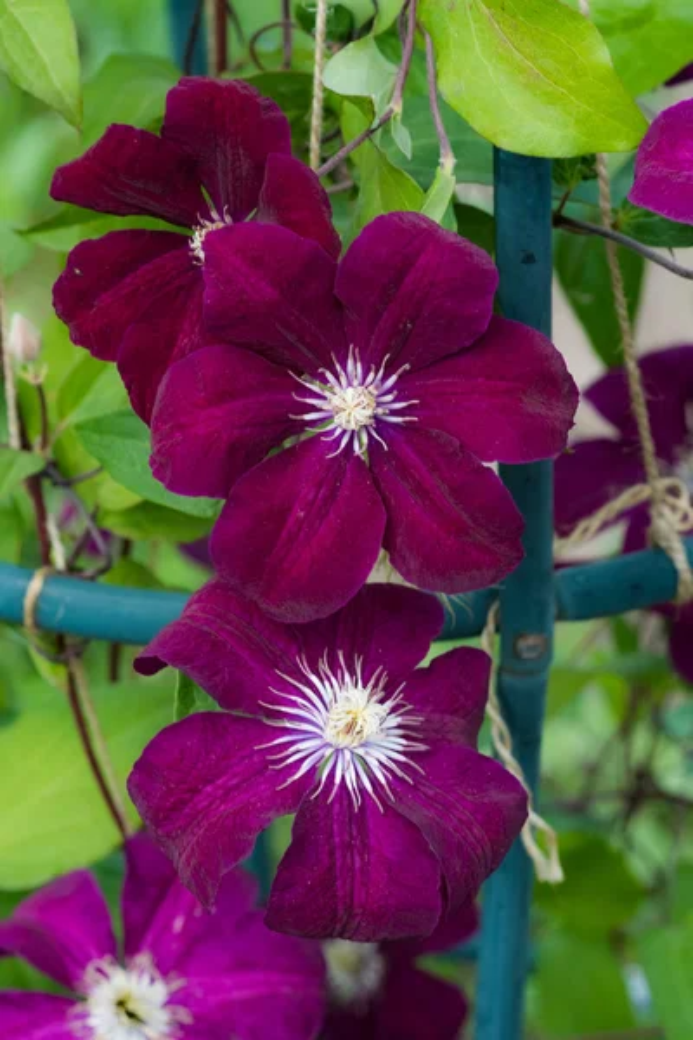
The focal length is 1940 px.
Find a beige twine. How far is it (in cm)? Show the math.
Position in the image: (510, 761)
Edge pixels: (492, 605), (551, 883)
Apparent size = sqrt((551 - 492)^2 + (883 - 605)^2) = 284 px
True size ≈ 9.2 cm
Depth = focal length * true size / apparent size = 1940 * 9.2 / 284 = 62.8 cm
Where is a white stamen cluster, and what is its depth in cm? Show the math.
Position in the image: (345, 730)
Edge pixels: (272, 690), (421, 770)
Apparent size = sqrt((421 - 272)^2 + (770 - 690)^2) = 169 px
True size ≈ 4.8 cm
Depth = focal length * true size / apparent size = 1940 * 4.8 / 169 = 55.1 cm
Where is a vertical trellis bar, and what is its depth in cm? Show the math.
Position in the image: (518, 602)
Edge pixels: (511, 1039), (525, 158)
Apparent size = sqrt((525 - 511)^2 + (1039 - 158)^2) = 881 px
True size ≈ 27.8 cm
Depth = focal length * true size / apparent size = 1940 * 27.8 / 881 = 61.2 cm
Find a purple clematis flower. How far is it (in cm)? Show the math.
Position in the image: (357, 415)
Edge pixels: (177, 491), (541, 335)
Apparent size = sqrt((541 - 177)^2 + (491 - 335)^2) = 396 px
True size ≈ 10.4 cm
Depth = focal length * true size / apparent size = 1940 * 10.4 / 396 = 50.9 cm
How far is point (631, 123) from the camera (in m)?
0.527
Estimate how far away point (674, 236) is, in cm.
59.6
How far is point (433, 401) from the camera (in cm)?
52.0
